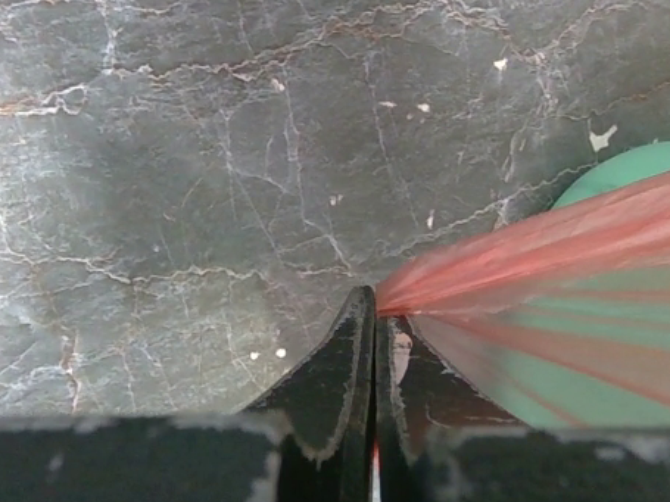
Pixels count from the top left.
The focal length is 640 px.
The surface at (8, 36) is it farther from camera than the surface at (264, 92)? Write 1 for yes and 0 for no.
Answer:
0
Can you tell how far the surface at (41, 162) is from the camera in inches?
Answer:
5.6 inches.
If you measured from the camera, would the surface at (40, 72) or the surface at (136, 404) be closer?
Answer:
The surface at (40, 72).
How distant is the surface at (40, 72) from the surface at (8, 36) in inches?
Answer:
0.4 inches.
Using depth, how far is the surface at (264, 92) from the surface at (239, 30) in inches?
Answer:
0.6 inches.
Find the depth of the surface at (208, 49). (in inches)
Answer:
5.8 inches.
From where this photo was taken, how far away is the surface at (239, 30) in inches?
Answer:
5.8 inches.
